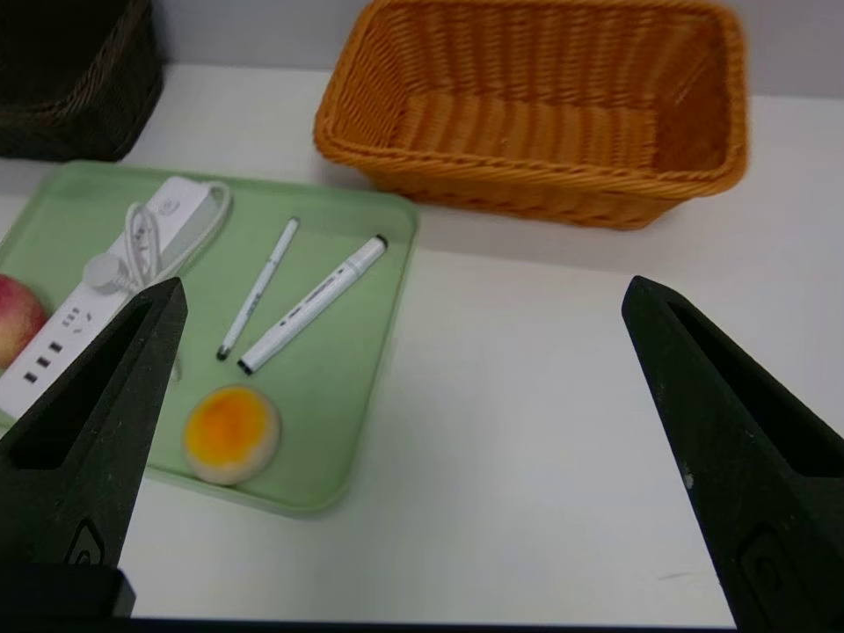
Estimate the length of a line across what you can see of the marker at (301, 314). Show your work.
Real size: about 14.4 cm
Opposite edges: (243, 368), (384, 239)
Apparent size = sqrt((384 - 243)^2 + (368 - 239)^2) = 191 px
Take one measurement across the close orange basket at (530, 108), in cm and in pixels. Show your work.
Real size: about 28.1 cm
Opposite edges: (316, 114), (745, 114)
Apparent size = 745 - 316 = 429 px
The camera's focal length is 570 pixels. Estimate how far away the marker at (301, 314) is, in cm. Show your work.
Depth = focal length * real size / apparent size = 570 * 14.4 / 191 = 43.0 cm
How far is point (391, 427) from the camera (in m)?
0.386
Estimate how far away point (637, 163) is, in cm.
45.2
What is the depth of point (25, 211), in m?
0.528
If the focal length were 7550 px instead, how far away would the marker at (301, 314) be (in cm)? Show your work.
Depth = focal length * real size / apparent size = 7550 * 14.4 / 191 = 569.2 cm
